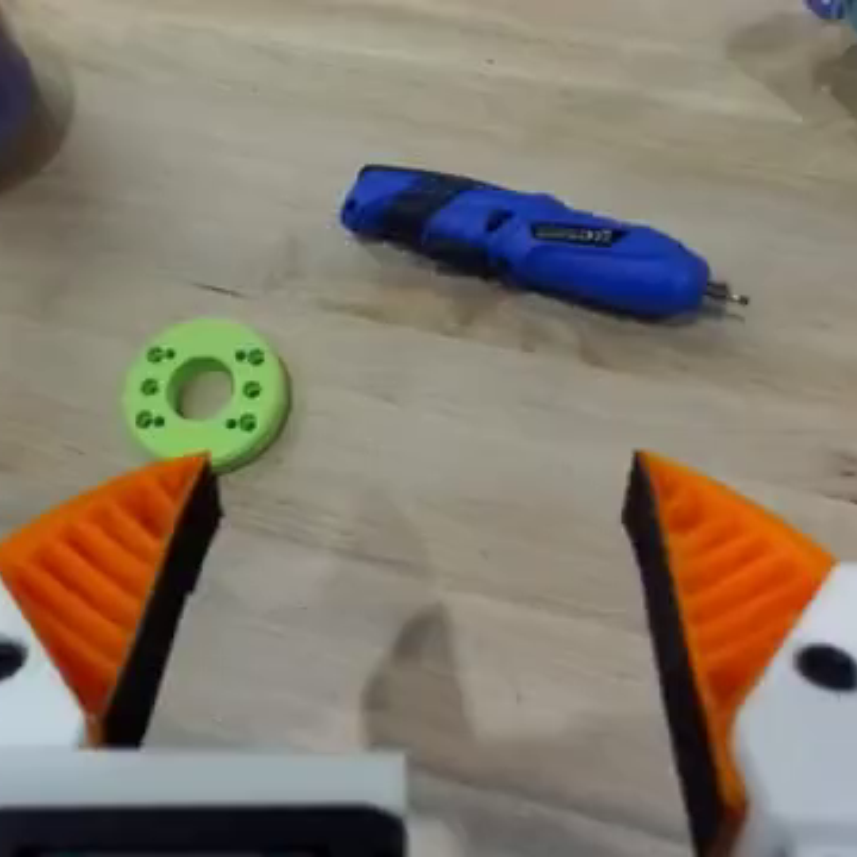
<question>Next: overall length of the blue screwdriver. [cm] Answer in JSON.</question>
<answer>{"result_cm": 23.3}</answer>
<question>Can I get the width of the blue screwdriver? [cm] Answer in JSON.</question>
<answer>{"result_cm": 4.9}</answer>
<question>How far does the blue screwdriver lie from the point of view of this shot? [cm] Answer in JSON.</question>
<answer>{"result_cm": 47.2}</answer>
